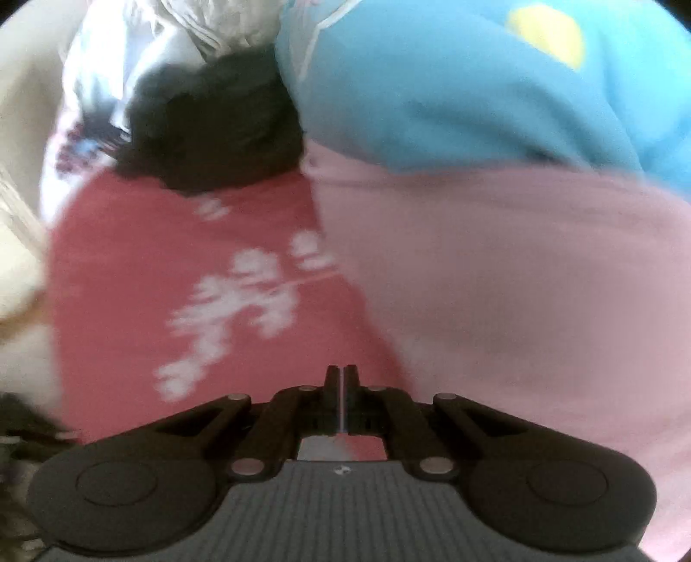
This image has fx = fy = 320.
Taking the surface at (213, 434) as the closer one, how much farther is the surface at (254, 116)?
Taking the surface at (213, 434) as the reference, the surface at (254, 116) is farther away by 16.8cm.
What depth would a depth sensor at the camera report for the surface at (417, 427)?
The surface at (417, 427) lies at roughly 7.0cm from the camera.
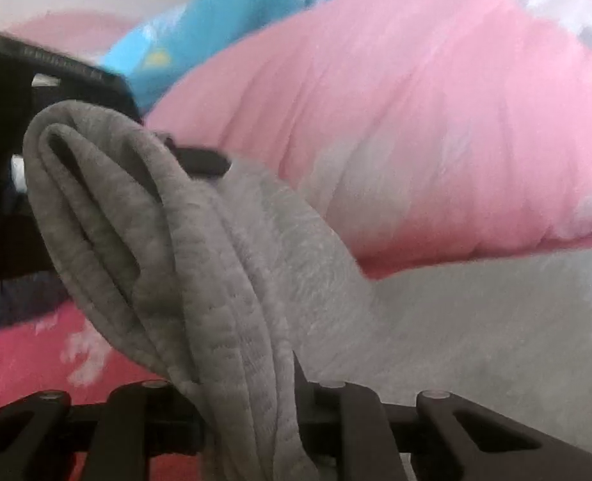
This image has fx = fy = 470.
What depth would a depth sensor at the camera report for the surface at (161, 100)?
The surface at (161, 100) lies at roughly 39.1cm from the camera.
